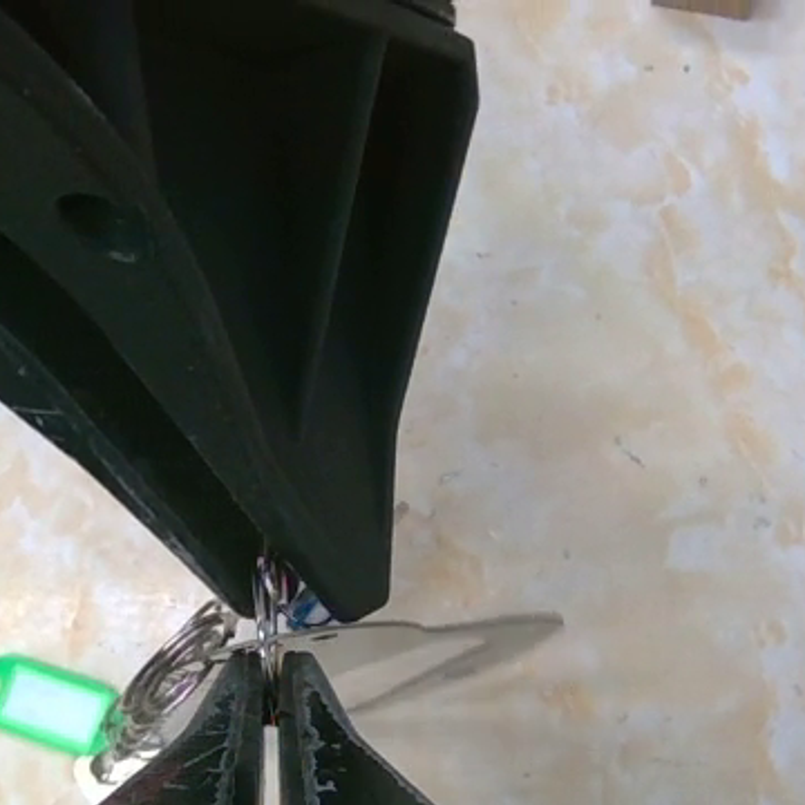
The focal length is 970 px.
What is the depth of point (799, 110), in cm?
28.4
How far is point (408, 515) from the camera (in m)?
0.284
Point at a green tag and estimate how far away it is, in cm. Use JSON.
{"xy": [41, 703], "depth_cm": 29.2}
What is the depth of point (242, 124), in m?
0.110
